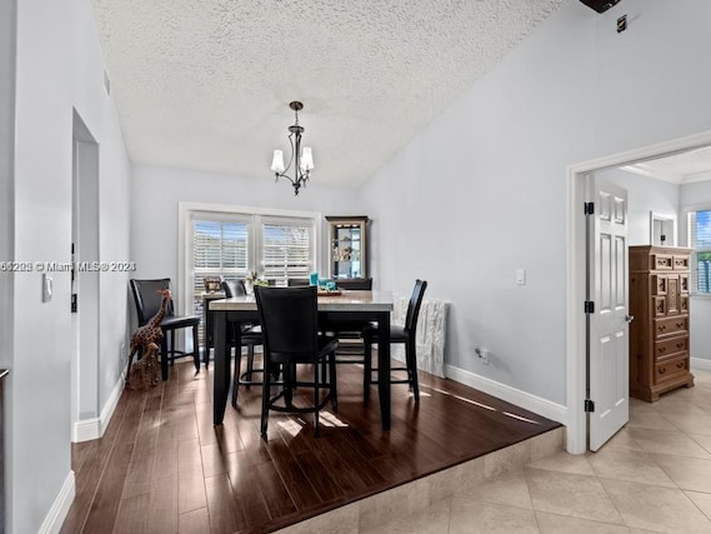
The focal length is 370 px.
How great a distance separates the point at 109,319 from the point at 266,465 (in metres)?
1.73

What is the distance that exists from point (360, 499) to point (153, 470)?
3.86ft

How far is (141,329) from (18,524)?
229 centimetres

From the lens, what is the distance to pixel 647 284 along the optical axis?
3466 millimetres

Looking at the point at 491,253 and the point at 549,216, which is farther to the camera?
the point at 491,253

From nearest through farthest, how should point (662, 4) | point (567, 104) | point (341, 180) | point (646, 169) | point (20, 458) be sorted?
1. point (20, 458)
2. point (662, 4)
3. point (567, 104)
4. point (646, 169)
5. point (341, 180)

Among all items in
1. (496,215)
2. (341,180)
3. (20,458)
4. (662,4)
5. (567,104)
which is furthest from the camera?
(341,180)

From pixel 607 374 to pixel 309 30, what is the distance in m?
3.34

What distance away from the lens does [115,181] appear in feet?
10.6

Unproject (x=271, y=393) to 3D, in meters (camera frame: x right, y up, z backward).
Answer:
(-0.78, -1.18, -3.48)

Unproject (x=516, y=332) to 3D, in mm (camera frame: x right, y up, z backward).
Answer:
(1348, -541, -3002)

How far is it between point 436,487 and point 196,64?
340 cm

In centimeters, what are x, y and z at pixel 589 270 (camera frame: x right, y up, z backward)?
(168, -3, -255)

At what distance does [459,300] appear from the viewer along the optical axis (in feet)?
11.9

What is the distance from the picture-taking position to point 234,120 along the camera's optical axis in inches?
150

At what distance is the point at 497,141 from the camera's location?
319 cm

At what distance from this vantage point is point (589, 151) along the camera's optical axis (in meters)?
2.43

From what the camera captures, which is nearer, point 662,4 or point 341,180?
point 662,4

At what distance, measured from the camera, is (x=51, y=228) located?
1.65 meters

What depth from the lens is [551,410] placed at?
269cm

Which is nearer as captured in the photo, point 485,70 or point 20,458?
point 20,458

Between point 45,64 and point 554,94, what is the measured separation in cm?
301

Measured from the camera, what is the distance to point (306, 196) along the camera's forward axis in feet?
17.9
